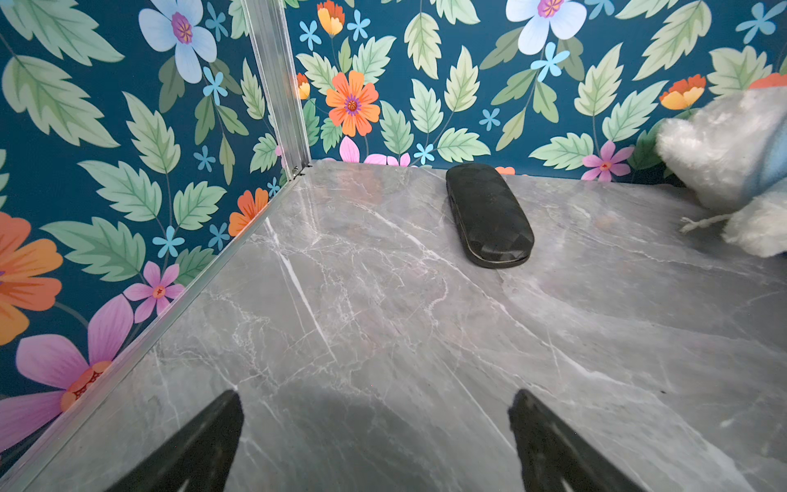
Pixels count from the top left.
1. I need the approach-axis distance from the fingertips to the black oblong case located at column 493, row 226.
182 millimetres
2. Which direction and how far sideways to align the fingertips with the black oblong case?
109 millimetres right
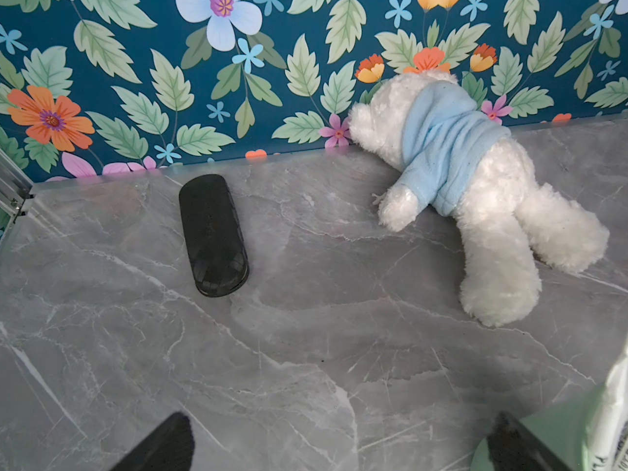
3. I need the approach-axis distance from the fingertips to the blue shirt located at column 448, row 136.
294 millimetres
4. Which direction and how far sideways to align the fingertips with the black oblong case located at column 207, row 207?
165 millimetres left
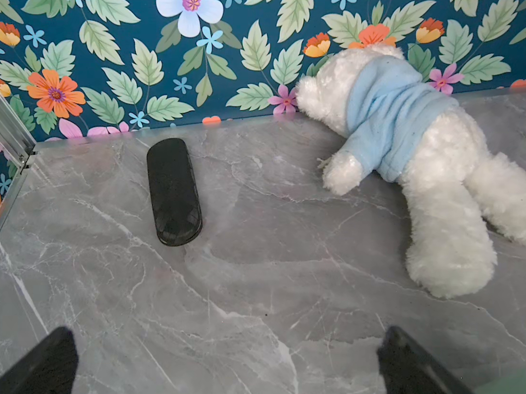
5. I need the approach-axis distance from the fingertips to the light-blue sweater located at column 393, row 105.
285 millimetres
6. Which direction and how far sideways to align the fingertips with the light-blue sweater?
181 millimetres right
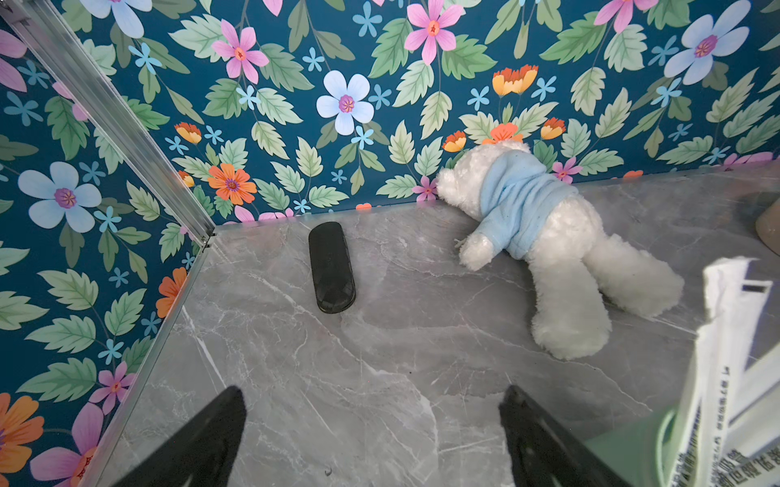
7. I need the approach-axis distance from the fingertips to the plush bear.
251 millimetres
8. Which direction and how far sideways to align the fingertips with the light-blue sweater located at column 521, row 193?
186 millimetres right
